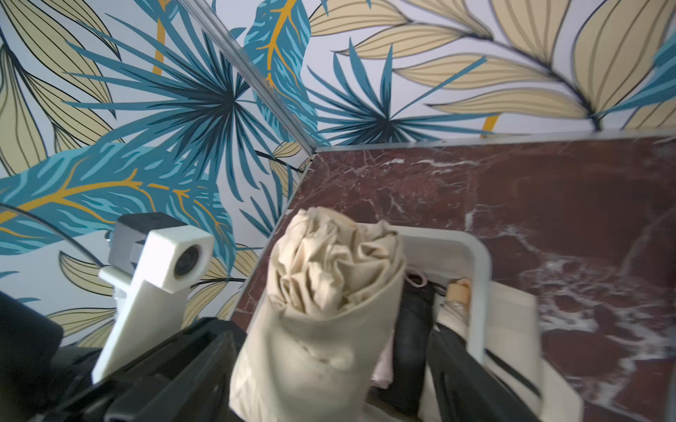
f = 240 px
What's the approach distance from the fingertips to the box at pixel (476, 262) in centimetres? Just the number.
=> 12.8
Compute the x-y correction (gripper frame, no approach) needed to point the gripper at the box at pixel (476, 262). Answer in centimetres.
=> right: 14.3 and down: 6.4
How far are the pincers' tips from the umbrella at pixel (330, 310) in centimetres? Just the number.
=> 1.6
